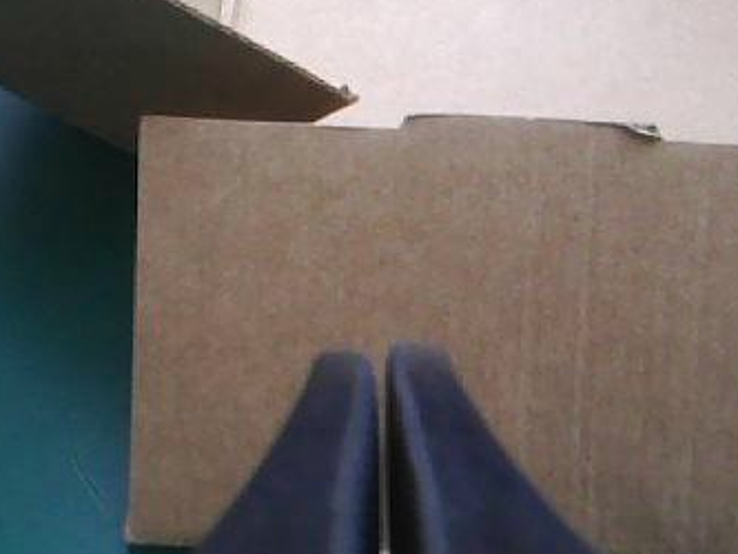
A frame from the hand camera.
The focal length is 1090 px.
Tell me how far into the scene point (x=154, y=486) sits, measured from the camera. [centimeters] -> Estimated at 26.8 centimeters.
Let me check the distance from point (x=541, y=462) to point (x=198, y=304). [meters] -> 0.087 meters or so.
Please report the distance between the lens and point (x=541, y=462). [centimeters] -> Approximately 26.2 centimeters.
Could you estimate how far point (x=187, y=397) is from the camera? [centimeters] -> Looks like 26.1 centimeters.
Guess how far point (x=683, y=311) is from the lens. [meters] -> The depth is 0.255 meters.
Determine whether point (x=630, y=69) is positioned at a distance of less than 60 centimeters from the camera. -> yes
